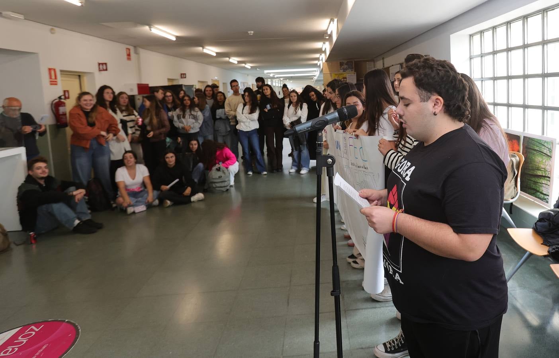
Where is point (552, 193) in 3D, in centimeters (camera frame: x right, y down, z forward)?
(235, 13, 374)

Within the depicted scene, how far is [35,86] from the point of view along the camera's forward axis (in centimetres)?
721

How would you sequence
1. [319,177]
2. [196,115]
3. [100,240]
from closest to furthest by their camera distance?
[319,177] < [100,240] < [196,115]

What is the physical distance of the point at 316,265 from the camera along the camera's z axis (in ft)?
6.43

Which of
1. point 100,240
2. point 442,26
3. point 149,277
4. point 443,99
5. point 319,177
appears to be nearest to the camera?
point 443,99

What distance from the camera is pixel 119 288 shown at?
3.66 meters

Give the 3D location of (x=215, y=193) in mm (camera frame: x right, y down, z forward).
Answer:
(-1042, 245, 7133)

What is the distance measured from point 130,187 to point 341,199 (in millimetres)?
3429

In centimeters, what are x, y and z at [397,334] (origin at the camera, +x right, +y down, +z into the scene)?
(70, 93, 258)

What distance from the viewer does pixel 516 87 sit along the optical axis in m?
5.05

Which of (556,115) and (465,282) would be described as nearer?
(465,282)

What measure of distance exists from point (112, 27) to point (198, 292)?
6.46 meters

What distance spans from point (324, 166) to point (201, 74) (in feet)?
51.9

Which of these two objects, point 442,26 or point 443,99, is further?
point 442,26

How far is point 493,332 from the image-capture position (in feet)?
4.59

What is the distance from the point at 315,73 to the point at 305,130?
27295mm

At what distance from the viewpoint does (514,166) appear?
13.0 feet

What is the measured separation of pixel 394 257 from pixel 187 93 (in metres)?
8.70

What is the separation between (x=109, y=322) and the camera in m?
3.09

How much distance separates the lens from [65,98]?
8039 millimetres

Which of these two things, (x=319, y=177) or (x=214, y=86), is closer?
(x=319, y=177)

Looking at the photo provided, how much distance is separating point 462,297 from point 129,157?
5.67 meters

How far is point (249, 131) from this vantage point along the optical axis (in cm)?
859
